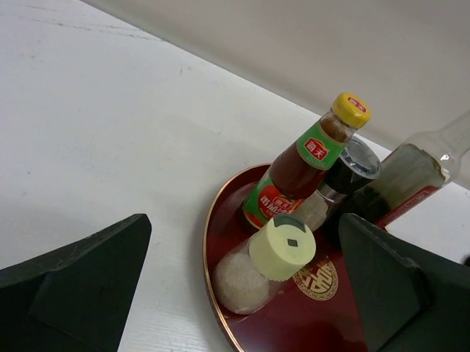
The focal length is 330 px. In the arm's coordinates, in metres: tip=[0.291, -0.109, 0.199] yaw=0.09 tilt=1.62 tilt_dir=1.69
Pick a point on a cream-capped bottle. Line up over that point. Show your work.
Cream-capped bottle: at (272, 256)
Spot straight below the gripper: (142, 338)
Gap right in the picture ≈ 0.064 m
Gap up in the picture ≈ 0.041 m
Picture right, in the arm's axes = (cos(yaw), sin(yaw)) = (cos(0.09), sin(0.09)) = (0.996, 0.090)
Picture up, in the arm's axes = (-sin(yaw), cos(yaw)) = (-0.090, 0.996)
Move = gap right × picture right + gap up × picture up = 0.064 × (0.996, 0.090) + 0.041 × (-0.090, 0.996) = (0.060, 0.047) m
Target = tip + move = (0.291, -0.109) + (0.060, 0.047) = (0.351, -0.062) m
Distance to move = √(0.060² + 0.047²) = 0.076 m
Lined up to begin with (within 0.02 m)? 0.076 ≥ 0.02, so no
